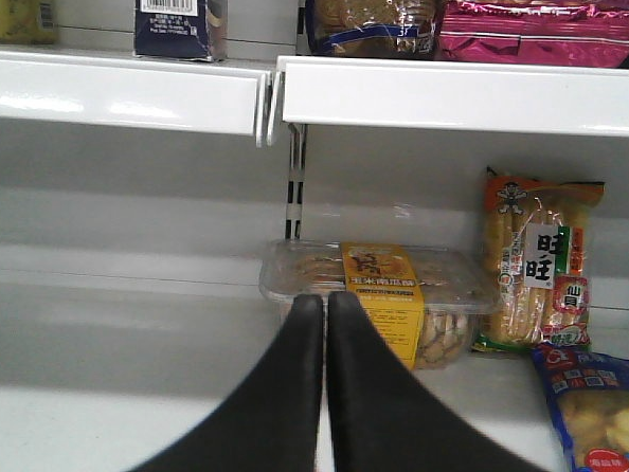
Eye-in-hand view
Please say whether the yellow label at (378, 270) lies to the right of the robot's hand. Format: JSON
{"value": true}
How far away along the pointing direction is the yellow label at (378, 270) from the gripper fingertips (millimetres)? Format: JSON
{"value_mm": 385}
